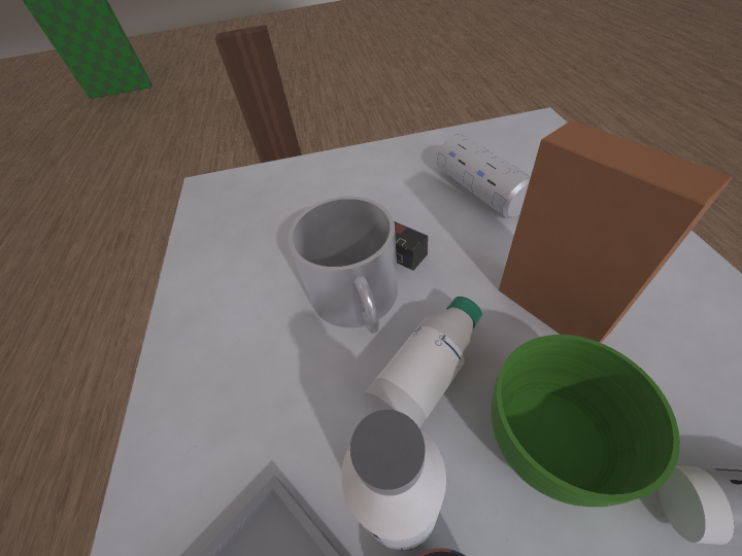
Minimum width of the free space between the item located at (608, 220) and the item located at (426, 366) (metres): 0.051
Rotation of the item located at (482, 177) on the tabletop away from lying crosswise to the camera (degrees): 60
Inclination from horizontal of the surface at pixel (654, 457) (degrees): 87
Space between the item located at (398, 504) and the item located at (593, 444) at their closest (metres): 0.049
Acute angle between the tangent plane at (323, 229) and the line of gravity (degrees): 0
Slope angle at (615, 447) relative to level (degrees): 67
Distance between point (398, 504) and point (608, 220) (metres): 0.217
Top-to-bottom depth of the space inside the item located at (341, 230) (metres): 0.087
